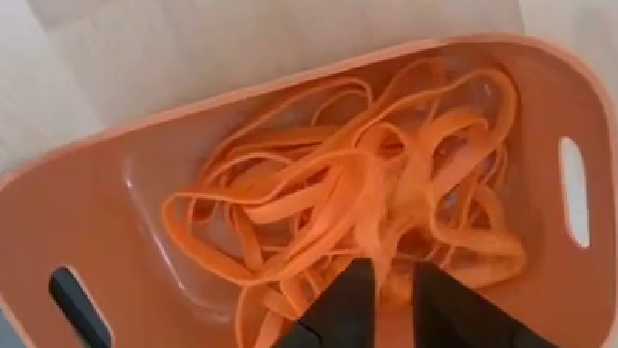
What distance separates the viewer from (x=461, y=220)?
162 mm

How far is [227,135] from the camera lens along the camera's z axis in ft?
0.549

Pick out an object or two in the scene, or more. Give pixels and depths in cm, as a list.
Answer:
- orange plastic basket (578, 314): 13.2 cm

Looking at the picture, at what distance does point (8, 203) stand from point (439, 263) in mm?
127

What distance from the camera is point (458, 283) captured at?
8.9 cm

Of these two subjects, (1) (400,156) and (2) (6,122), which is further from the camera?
(2) (6,122)

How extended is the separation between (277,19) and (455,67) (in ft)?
0.185

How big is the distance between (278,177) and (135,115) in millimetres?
57

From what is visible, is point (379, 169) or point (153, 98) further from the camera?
point (153, 98)

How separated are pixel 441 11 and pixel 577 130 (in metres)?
0.059

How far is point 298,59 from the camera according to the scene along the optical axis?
16.1 centimetres

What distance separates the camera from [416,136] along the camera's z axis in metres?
0.142

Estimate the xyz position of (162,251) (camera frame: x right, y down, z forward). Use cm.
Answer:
(-5.2, 2.8, 18.5)

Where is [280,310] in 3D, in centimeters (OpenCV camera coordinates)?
(-0.9, 4.4, 16.3)

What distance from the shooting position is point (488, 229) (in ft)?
0.550

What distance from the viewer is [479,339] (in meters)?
0.068

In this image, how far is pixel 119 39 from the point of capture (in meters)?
0.163

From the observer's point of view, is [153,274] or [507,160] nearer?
[507,160]
